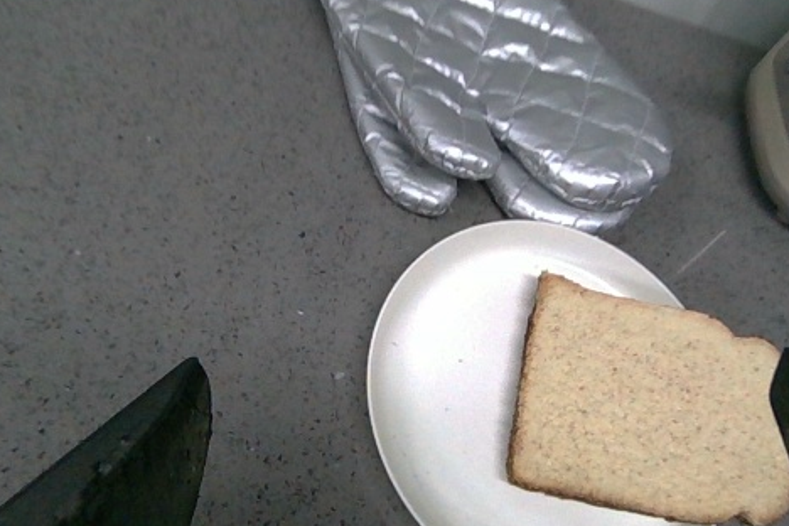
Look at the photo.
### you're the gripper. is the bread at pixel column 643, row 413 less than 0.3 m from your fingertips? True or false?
True.

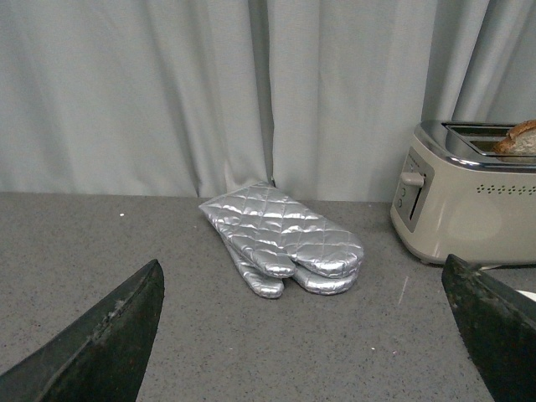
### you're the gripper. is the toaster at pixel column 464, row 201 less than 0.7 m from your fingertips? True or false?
True.

